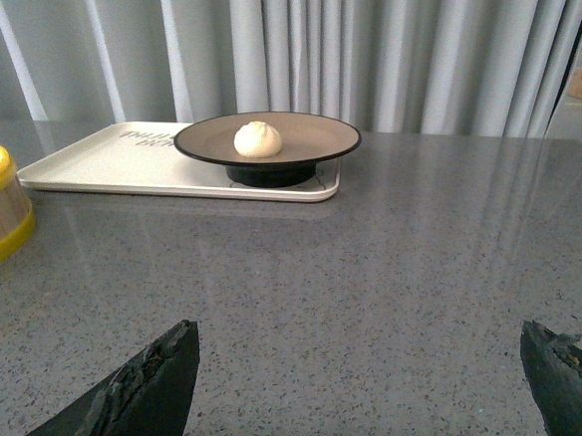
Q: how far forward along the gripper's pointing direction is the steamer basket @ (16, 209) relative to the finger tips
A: 248 millimeters
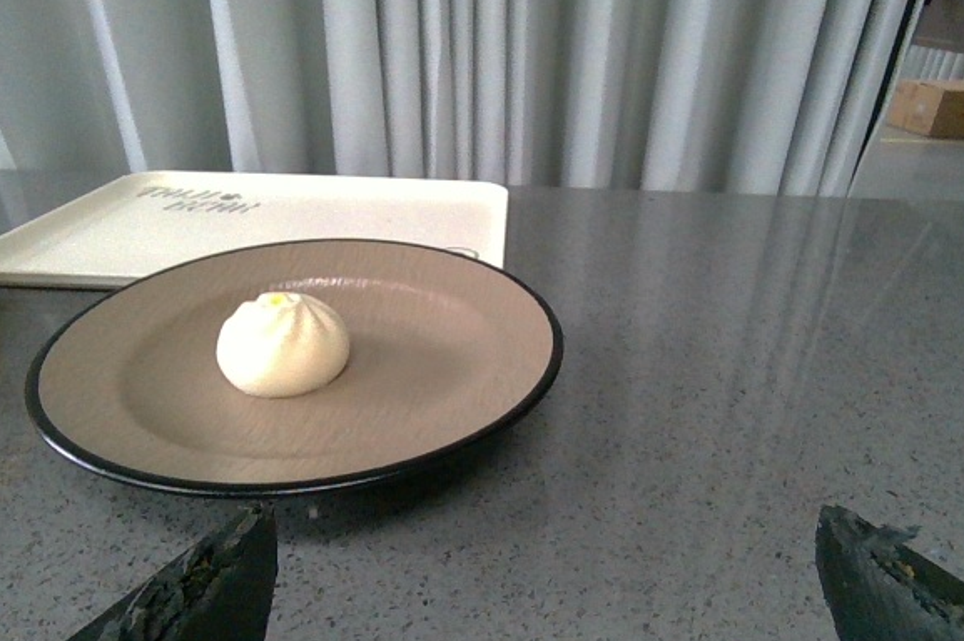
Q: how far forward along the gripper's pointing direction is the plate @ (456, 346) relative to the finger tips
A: 225 millimeters
